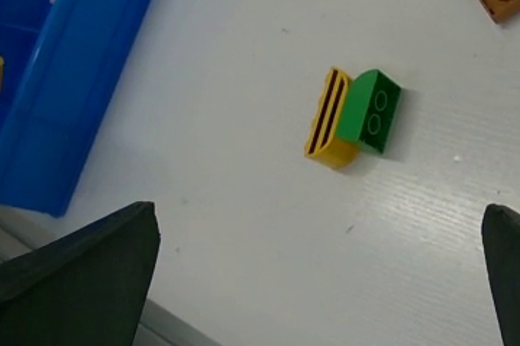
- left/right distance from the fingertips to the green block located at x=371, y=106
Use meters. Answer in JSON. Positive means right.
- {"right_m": 0.024}
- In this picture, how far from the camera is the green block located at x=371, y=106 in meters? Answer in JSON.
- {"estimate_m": 0.355}
